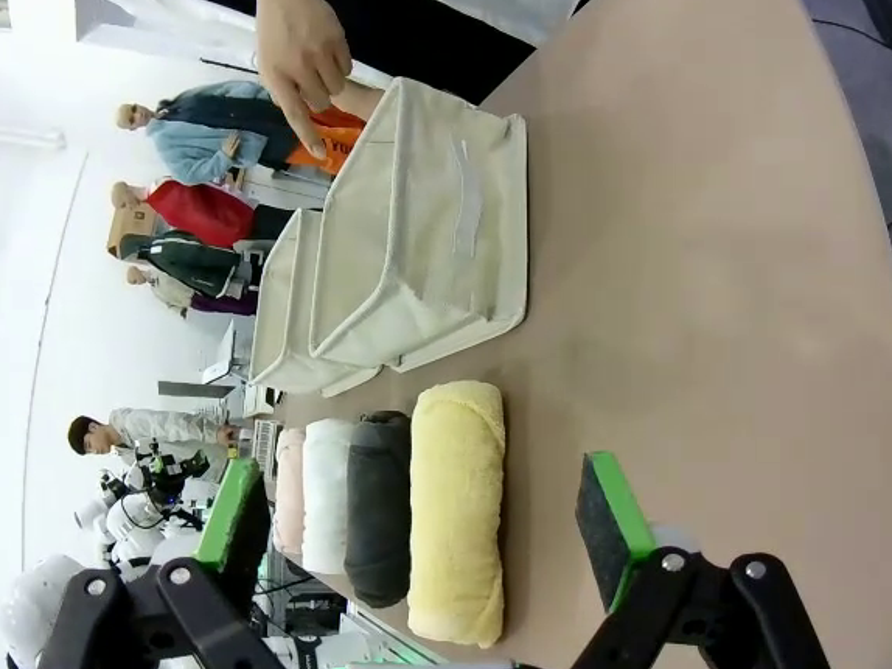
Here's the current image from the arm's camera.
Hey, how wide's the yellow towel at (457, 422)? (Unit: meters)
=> 0.071 m
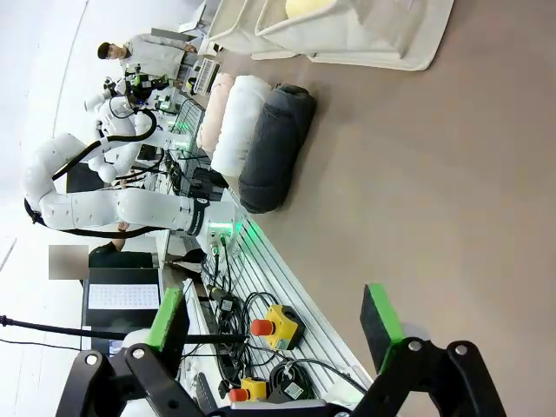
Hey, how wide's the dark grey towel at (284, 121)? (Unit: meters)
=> 0.071 m
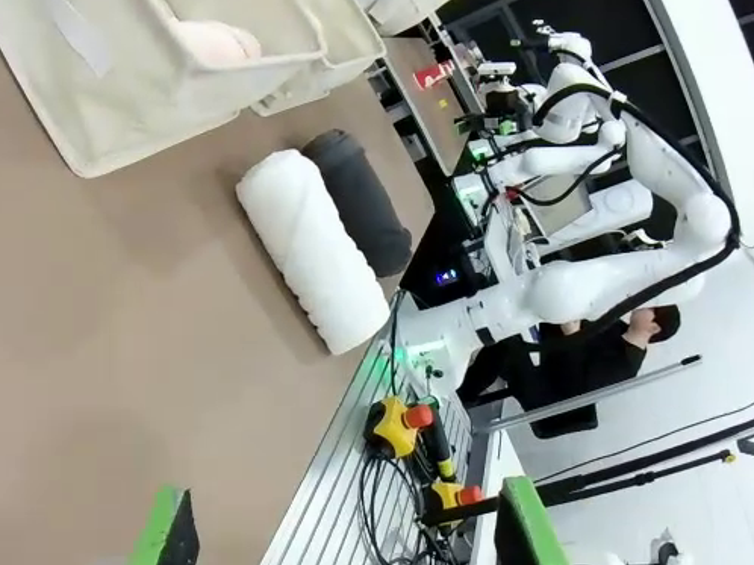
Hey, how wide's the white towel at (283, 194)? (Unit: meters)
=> 0.076 m
